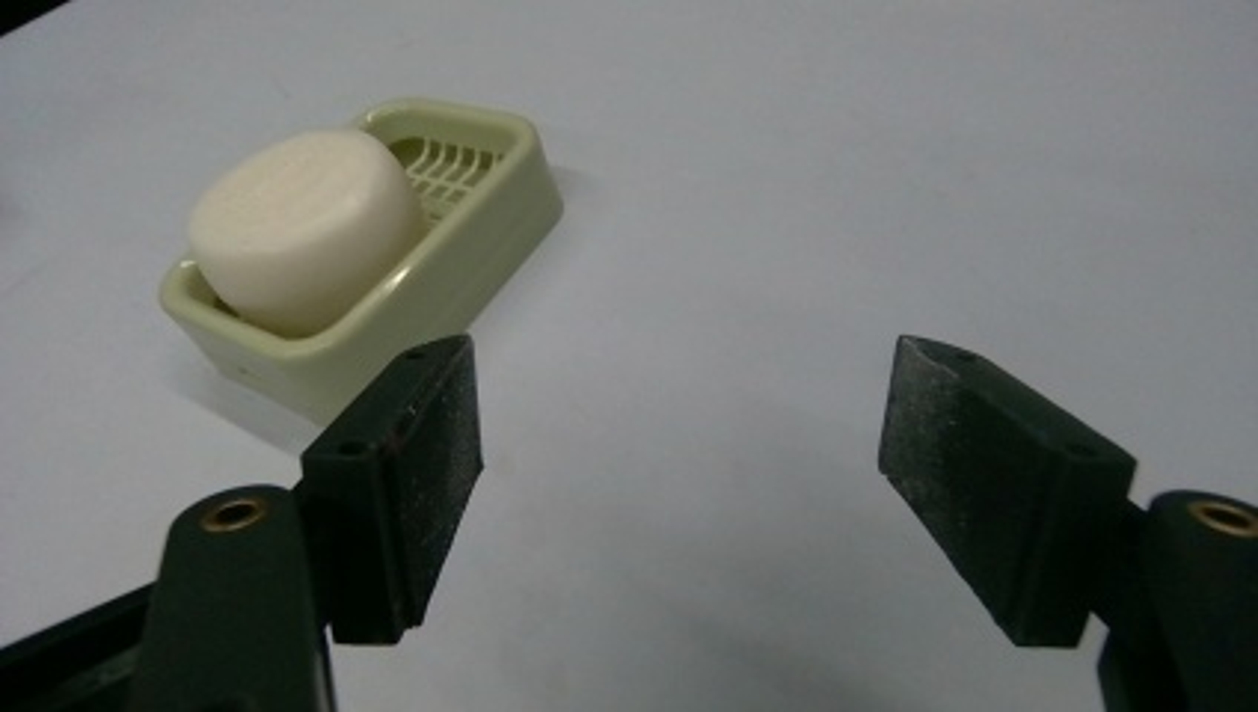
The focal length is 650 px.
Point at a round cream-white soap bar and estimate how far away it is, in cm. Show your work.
Position in the image: (307, 221)
Edges: (224, 297), (388, 151)
Span in the image = √((388 − 224)² + (297 − 151)²) = 220 px
Physical span ≈ 6.4 cm
Depth = focal length × physical span / span in the image = 650 × 6.4 / 220 = 18.9 cm
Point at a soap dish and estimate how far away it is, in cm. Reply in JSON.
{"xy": [470, 155], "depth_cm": 25.0}
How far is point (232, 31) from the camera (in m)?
0.416
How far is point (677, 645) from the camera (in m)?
0.144
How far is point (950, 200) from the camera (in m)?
0.217
